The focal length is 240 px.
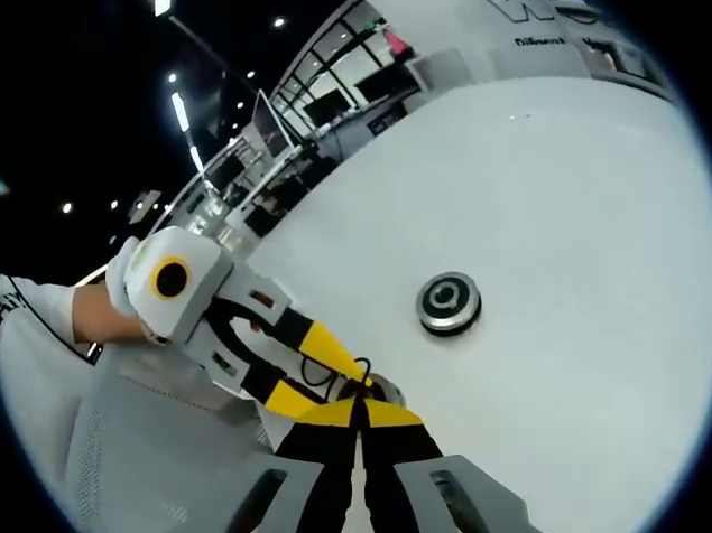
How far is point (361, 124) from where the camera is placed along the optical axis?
1847mm

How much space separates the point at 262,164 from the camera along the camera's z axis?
4.216 meters

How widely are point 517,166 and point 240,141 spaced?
19.147 ft

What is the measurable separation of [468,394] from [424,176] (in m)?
0.282

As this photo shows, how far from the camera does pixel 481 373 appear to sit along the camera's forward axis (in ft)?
0.360

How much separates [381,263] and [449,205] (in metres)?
0.096

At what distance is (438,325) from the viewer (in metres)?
0.129

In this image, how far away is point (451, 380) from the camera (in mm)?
118

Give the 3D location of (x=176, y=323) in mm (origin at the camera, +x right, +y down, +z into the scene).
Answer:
(-119, 35, 121)

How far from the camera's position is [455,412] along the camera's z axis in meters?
0.103

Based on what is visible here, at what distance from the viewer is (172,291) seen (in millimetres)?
115

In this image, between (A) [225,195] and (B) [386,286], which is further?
(A) [225,195]

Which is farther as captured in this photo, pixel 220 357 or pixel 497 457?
pixel 220 357

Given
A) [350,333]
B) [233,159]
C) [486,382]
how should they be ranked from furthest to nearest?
[233,159] > [350,333] > [486,382]

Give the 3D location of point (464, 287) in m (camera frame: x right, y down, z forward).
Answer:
(0.066, 0.012, 0.134)

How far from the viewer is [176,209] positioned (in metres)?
4.298

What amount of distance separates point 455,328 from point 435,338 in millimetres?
22

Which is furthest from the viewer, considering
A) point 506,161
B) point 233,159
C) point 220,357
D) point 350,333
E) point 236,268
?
point 233,159

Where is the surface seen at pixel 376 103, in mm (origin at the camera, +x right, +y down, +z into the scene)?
(182, -1550, 1852)

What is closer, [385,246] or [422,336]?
[422,336]

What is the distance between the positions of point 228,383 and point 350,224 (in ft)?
0.831

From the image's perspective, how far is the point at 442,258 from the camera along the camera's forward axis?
187 mm
